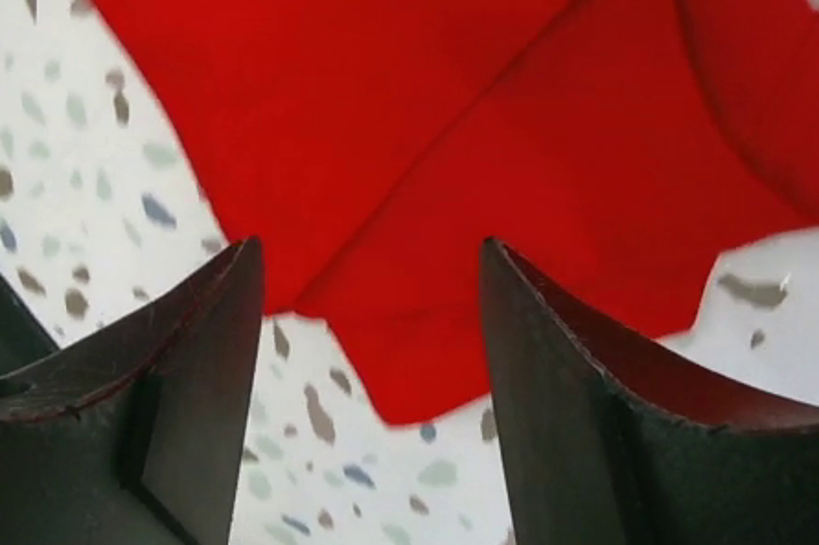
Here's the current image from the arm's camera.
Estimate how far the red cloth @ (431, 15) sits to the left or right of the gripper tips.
1.8 cm right.
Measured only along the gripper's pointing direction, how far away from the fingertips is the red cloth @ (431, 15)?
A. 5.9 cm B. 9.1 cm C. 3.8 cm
B.
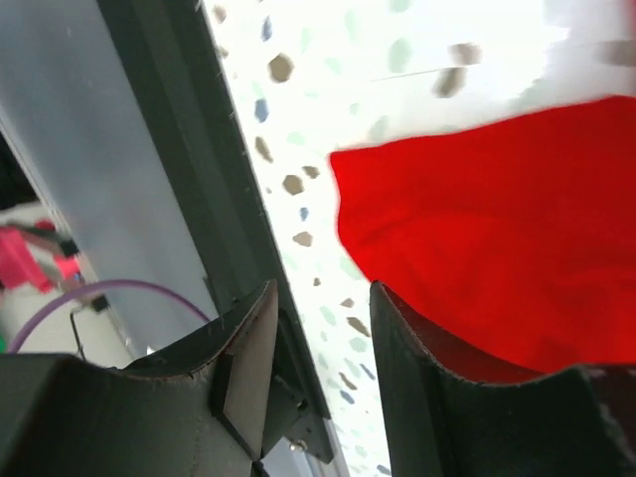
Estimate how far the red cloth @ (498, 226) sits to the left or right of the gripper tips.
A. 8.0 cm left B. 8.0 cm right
B.
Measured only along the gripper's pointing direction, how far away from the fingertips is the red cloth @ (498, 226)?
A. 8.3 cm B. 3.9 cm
B.
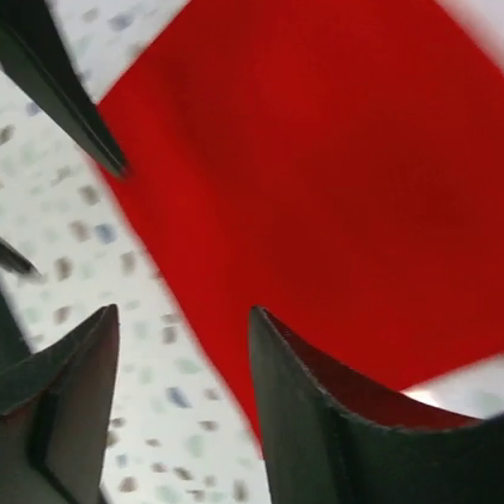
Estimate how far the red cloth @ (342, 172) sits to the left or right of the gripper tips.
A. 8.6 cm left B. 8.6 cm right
B.
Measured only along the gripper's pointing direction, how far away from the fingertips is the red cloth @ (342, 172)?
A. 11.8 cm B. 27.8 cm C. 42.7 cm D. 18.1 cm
A.
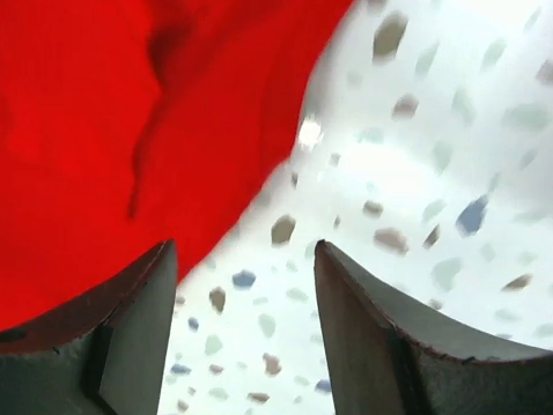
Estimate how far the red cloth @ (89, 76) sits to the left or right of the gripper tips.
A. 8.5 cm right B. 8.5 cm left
B.
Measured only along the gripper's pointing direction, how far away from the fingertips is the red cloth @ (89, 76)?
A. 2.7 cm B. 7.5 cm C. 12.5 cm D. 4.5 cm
C.
